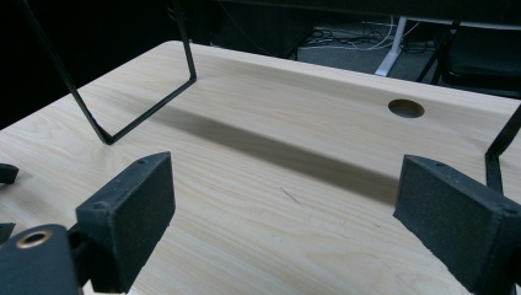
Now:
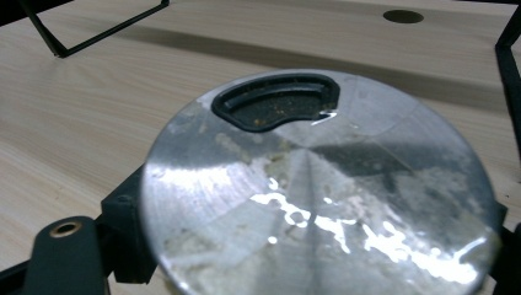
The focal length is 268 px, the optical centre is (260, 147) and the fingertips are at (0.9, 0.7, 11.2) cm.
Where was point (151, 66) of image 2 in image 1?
[185, 161]
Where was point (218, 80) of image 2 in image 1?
[243, 182]
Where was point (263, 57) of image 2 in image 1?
[282, 155]
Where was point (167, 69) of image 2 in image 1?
[199, 165]
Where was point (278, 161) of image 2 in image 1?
out of view
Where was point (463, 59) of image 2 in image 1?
[457, 168]
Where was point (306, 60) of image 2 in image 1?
[319, 162]
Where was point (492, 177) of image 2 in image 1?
out of view
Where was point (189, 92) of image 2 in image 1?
[219, 196]
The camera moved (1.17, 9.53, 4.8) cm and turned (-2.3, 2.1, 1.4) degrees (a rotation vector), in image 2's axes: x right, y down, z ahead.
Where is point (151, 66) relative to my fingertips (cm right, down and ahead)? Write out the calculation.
In image 1: (185, 161)
Lens distortion: small
Without the rotation = (185, 161) rotated by (2.3, -2.1, -1.4) degrees = (175, 152)
Parallax in y = 152 - 66 = 86 px
Pixels from centre = 152 - 147 = 5 px
Depth = (focal length * move down - pixels from centre * move ahead) / parallax = (268 * 9.53 - 5 * 4.8) / 86 = (2554.04 - 24) / 86 = 2530.04 / 86 = 29.4 cm
Right of the camera = (x - centre x) * depth / focal length = (151 - 260) * 29.4 / 268 = -12.0 cm
Down from the camera = (y - centre y) * depth / focal length = (66 - 147) * 29.4 / 268 = -8.9 cm
Offset = (right, down, depth) - fingertips = (-12.0, -8.9, 29.4) - (0.9, 0.7, 11.2) = (-12.9, -9.6, 18.2) cm
Would closing now pinch that exact spot? no
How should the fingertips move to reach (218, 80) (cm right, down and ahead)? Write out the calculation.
In image 1: (243, 182)
Lens distortion: small
Without the rotation = (243, 182) rotated by (2.3, -2.1, -1.4) degrees = (234, 172)
Parallax in y = 172 - 80 = 92 px
Pixels from centre = 172 - 147 = 25 px
Depth = (focal length * move down - pixels from centre * move ahead) / parallax = (268 * 9.53 - 25 * 4.8) / 92 = (2554.04 - 120) / 92 = 2434.04 / 92 = 26.5 cm
Right of the camera = (x - centre x) * depth / focal length = (218 - 260) * 26.5 / 268 = -4.2 cm
Down from the camera = (y - centre y) * depth / focal length = (80 - 147) * 26.5 / 268 = -6.6 cm
Offset = (right, down, depth) - fingertips = (-4.2, -6.6, 26.5) - (0.9, 0.7, 11.2) = (-5.1, -7.3, 15.3) cm
Would closing now pinch that exact spot? no
